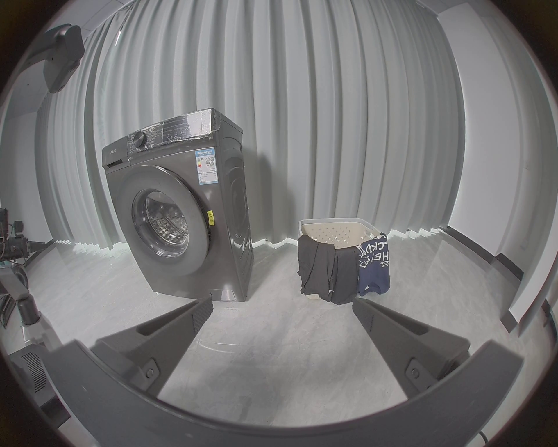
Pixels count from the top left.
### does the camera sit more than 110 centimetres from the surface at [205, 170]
No.

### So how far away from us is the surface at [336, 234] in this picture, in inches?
33 inches.

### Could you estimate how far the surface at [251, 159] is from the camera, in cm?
96 centimetres.

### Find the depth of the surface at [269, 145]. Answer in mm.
894 millimetres.

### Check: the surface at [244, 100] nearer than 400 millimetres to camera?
No.

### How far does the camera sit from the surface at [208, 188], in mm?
462 millimetres.

